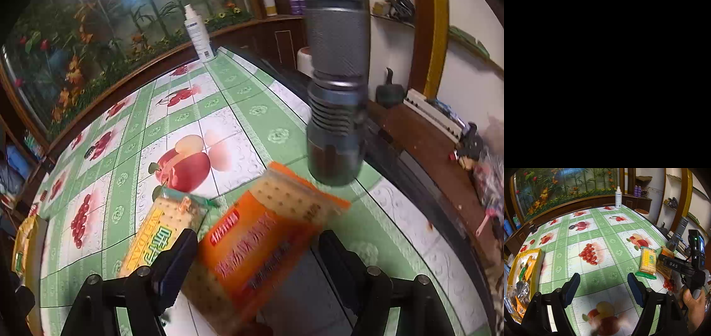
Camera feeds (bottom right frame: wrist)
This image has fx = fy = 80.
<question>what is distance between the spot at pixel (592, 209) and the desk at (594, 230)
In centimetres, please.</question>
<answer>28.0</answer>
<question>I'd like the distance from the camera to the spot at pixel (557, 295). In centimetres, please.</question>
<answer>6.2</answer>
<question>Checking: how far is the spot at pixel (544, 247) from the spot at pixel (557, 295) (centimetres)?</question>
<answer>33.7</answer>
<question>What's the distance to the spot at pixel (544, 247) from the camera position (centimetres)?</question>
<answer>29.8</answer>
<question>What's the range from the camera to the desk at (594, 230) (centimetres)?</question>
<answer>34.5</answer>
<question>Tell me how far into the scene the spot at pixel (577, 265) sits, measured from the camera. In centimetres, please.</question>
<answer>22.9</answer>
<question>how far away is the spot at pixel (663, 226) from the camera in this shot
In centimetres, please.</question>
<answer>106.9</answer>
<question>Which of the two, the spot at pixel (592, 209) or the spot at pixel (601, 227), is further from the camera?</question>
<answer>spot at pixel (592, 209)</answer>
